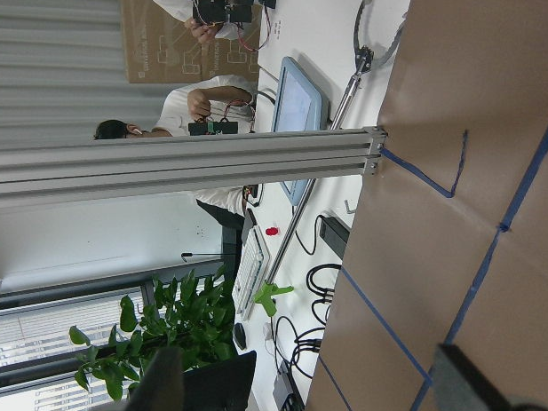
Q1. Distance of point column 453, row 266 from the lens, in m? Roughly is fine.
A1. The camera is 0.50 metres from point column 453, row 266.

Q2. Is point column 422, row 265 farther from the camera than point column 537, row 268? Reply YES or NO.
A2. YES

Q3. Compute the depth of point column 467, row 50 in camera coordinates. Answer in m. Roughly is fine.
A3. Looks like 0.45 metres.

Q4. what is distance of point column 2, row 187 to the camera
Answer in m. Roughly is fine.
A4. Roughly 0.42 metres.

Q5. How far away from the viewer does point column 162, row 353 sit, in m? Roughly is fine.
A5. Depth: 0.14 metres.

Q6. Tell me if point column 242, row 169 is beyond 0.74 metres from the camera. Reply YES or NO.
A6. NO

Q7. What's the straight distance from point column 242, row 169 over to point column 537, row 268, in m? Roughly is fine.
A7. Straight line: 0.33 metres.

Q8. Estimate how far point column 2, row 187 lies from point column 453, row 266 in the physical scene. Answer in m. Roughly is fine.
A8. About 0.51 metres.

